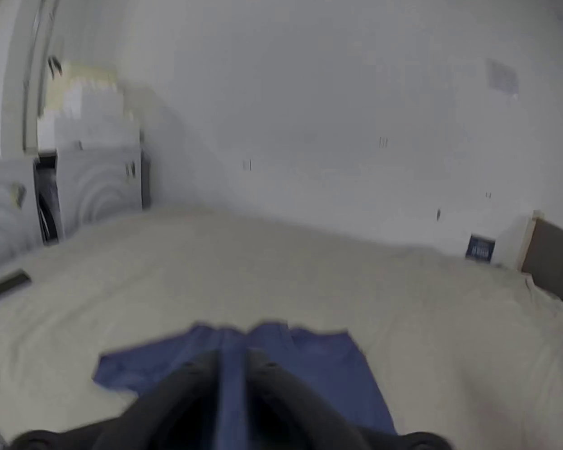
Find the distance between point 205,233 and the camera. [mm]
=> around 932 millimetres
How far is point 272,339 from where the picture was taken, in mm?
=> around 431 millimetres
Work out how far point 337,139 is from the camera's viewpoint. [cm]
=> around 116.3 centimetres
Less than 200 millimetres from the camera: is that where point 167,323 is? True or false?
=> false
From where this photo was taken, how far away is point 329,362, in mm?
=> around 404 millimetres
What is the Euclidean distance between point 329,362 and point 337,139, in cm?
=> around 100.8 centimetres
